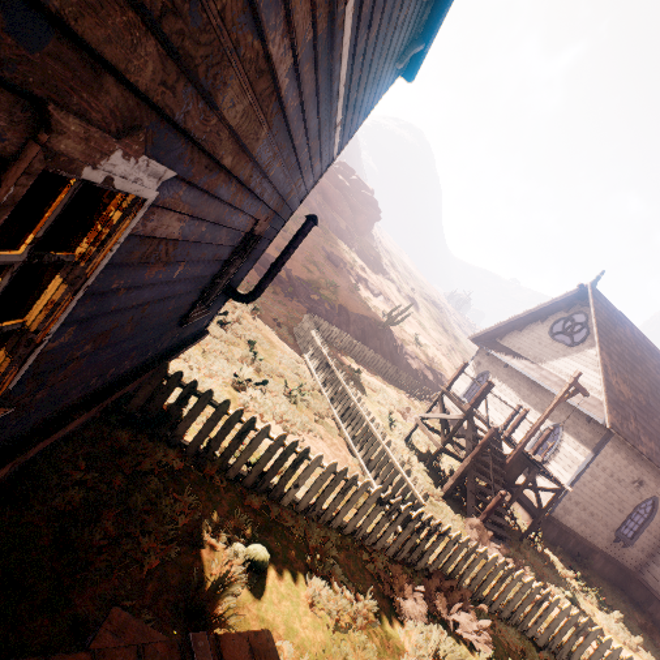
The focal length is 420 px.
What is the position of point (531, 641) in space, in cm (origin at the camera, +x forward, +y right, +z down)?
(871, 412, 625)

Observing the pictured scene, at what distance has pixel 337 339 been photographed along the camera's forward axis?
22.2 meters

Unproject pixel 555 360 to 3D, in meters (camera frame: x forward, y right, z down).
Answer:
(19.42, 10.83, 1.41)

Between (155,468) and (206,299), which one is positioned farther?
(206,299)

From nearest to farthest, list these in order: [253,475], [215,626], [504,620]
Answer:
[215,626] → [253,475] → [504,620]

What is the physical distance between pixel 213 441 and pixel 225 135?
485cm

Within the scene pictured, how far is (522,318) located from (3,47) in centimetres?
2402

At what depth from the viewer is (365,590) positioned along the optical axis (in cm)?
665

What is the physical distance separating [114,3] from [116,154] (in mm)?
607

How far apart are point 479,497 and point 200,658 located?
11.3m

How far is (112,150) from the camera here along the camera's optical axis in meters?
1.69

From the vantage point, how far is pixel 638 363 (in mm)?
18403

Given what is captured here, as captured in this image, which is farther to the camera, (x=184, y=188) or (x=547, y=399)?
(x=547, y=399)

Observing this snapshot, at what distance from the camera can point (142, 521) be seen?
5.01 meters

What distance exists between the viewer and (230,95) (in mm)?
2242

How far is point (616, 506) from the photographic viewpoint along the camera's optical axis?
16344mm

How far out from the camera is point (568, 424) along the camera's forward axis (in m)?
17.0

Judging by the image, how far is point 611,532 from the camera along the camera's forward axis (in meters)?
16.7

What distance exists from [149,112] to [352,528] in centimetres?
715

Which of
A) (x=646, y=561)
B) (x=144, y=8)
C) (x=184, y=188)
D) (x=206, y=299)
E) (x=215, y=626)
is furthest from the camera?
(x=646, y=561)

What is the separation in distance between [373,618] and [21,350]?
604 centimetres

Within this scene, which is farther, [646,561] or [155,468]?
[646,561]

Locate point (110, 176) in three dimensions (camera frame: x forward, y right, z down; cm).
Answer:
(178, -92, -65)
